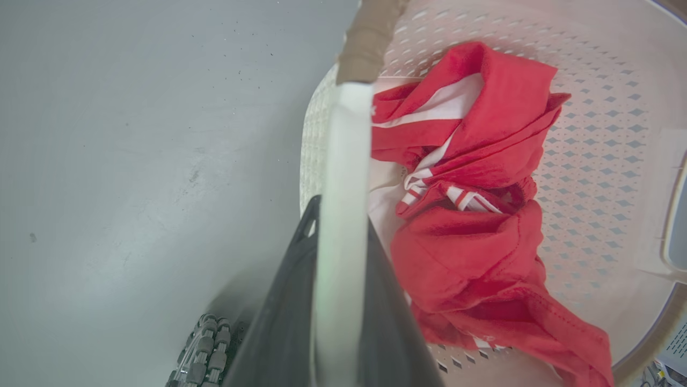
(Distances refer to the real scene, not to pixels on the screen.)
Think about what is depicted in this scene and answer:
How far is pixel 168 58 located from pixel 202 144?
133 mm

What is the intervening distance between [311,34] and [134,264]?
0.459m

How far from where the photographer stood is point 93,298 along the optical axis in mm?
387

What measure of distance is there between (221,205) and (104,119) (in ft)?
0.679

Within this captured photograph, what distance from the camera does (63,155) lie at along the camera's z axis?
0.364 metres

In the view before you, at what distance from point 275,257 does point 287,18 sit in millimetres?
394

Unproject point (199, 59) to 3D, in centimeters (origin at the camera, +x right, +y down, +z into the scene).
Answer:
(-21.6, -19.1, 39.1)

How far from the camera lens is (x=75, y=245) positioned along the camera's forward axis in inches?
14.92

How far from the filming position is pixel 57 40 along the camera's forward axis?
337 millimetres

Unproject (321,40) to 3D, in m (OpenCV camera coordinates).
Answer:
(-0.033, -0.236, 0.421)

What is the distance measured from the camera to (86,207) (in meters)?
0.379

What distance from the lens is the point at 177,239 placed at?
16.38 inches

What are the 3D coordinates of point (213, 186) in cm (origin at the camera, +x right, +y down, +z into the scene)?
(-20.7, 0.1, 42.2)

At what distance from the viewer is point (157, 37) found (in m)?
0.371

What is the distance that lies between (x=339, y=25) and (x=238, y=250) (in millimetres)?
406

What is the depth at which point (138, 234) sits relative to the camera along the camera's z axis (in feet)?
1.313

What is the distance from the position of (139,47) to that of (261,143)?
0.218 meters

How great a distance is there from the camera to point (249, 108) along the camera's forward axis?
42.1cm
